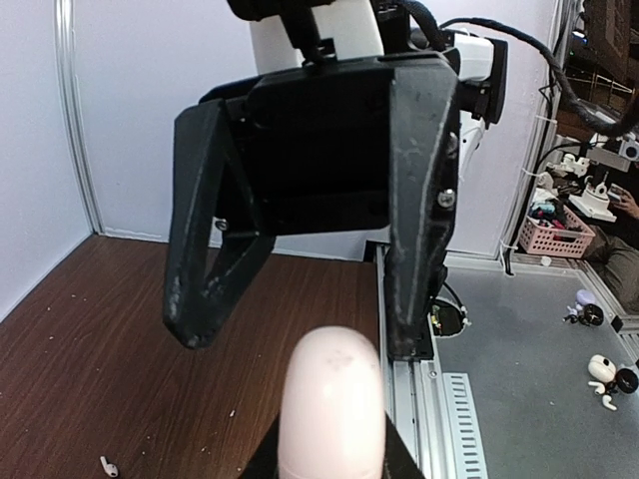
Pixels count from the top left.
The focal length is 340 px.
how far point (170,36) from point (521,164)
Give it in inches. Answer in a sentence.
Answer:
A straight line from point (170,36) to point (521,164) would be 29.3 inches long.
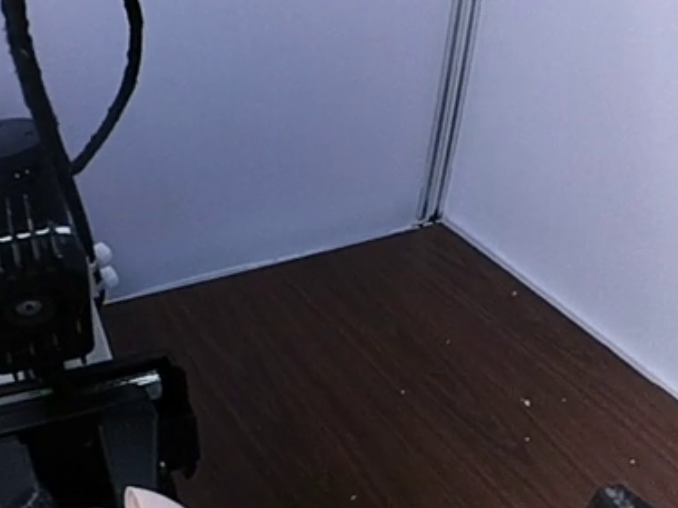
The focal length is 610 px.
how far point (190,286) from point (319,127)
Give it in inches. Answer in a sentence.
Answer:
A straight line from point (190,286) to point (319,127) would be 11.1 inches long.
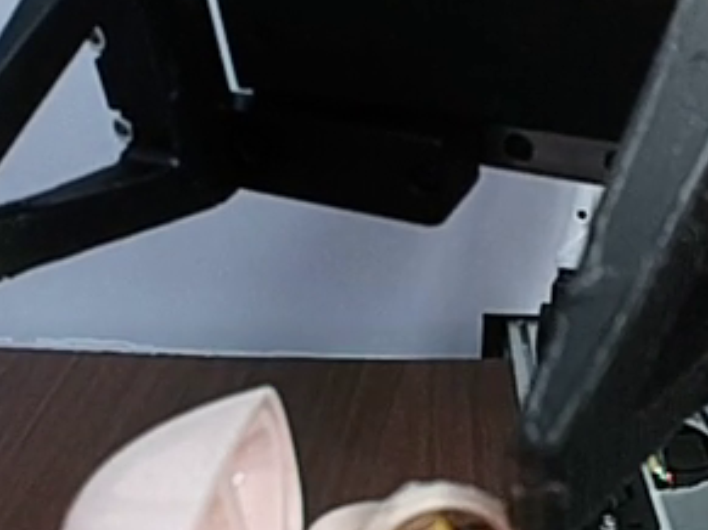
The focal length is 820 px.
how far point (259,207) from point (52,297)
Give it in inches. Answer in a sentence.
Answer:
A straight line from point (259,207) to point (52,297) would be 9.7 inches long.
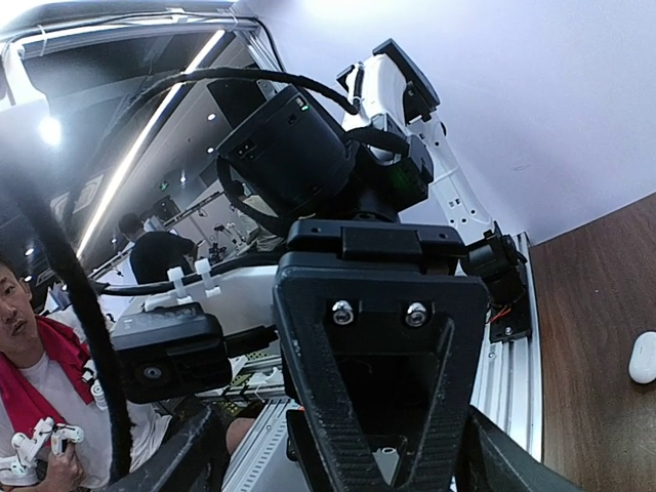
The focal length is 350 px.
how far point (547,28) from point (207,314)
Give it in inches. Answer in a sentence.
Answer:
A straight line from point (547,28) to point (207,314) would be 27.4 inches long.
